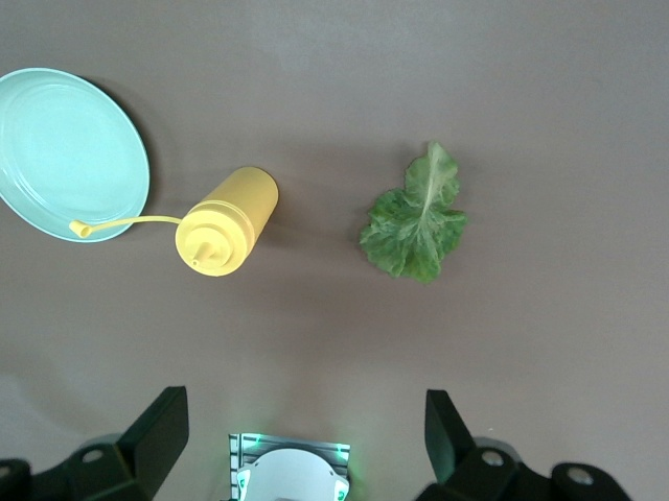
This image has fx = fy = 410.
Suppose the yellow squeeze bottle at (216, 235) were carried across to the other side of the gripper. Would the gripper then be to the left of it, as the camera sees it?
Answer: yes
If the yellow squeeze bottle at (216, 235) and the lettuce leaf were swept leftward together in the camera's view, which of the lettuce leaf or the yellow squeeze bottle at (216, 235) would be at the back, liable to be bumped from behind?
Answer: the lettuce leaf
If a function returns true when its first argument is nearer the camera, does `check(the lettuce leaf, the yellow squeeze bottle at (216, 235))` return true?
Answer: no
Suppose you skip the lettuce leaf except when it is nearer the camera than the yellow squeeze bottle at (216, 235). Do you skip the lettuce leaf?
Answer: yes
